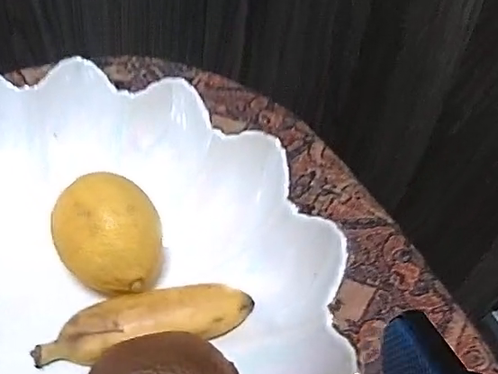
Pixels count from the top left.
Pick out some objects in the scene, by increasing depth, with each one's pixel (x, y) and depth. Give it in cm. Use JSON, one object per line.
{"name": "yellow banana", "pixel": [207, 311], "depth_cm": 25.1}
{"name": "yellow lemon", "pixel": [105, 230], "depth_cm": 25.4}

